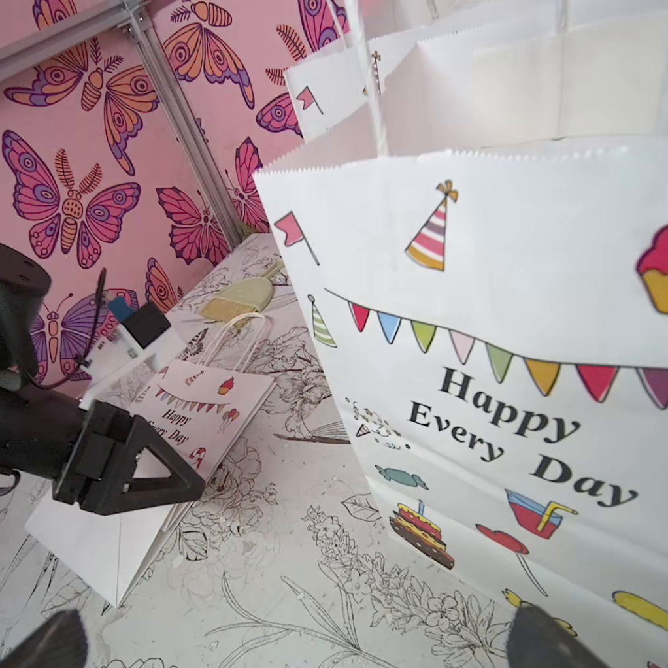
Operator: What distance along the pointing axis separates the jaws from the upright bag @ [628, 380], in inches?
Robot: 2.0 inches or so.
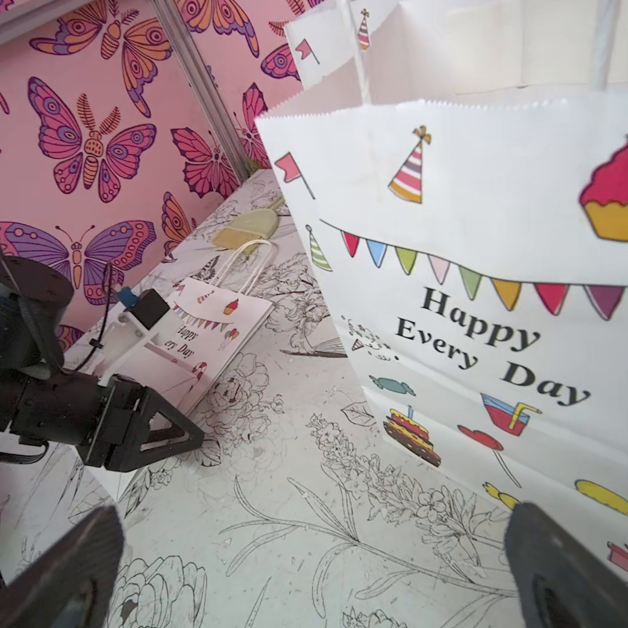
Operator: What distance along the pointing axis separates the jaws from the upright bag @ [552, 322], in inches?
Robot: 2.6 inches or so.
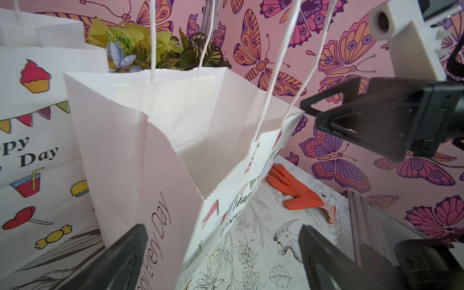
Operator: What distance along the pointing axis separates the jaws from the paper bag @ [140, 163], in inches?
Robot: 1.4 inches or so.
